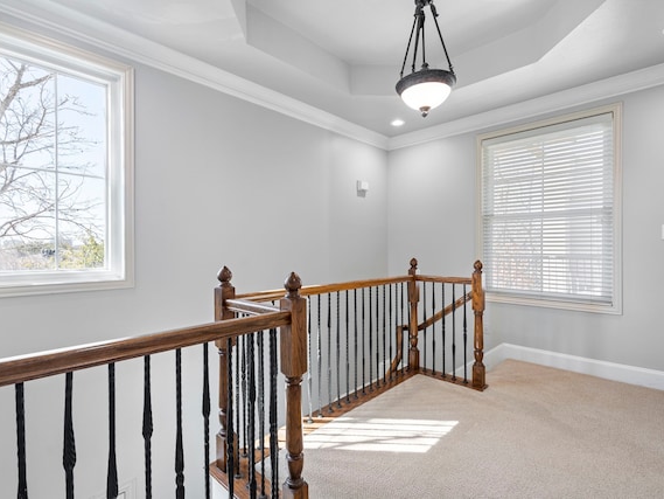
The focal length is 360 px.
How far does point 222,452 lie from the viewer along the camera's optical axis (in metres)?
1.91

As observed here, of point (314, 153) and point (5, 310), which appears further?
point (314, 153)

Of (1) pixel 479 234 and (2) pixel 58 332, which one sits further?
(1) pixel 479 234

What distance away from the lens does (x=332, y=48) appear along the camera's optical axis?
3.13 metres

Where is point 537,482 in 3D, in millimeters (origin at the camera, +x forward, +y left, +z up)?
(1788, -1027, -1162)

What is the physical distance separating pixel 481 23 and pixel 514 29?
0.29 meters

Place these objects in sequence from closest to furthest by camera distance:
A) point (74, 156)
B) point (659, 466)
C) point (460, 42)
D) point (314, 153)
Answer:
point (659, 466) → point (74, 156) → point (460, 42) → point (314, 153)

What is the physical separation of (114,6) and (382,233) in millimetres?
3487

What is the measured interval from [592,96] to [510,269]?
5.67ft

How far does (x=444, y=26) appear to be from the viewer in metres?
2.83

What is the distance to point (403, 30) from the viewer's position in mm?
2866

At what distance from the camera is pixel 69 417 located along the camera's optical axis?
3.17 feet

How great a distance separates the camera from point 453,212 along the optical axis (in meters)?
4.14

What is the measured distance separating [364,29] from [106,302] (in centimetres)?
280

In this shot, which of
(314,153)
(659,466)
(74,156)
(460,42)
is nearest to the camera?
(659,466)

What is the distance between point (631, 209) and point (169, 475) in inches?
168

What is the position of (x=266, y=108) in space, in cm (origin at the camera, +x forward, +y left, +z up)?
(332, 61, 132)

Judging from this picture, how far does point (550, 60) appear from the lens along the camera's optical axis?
2.76 m

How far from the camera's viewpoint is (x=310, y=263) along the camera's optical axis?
3.76 m

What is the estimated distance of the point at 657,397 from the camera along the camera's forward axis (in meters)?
2.74

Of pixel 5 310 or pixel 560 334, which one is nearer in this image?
pixel 5 310

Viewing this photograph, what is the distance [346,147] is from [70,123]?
268cm

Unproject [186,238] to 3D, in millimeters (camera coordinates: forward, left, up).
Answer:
(2758, 1137, 82)
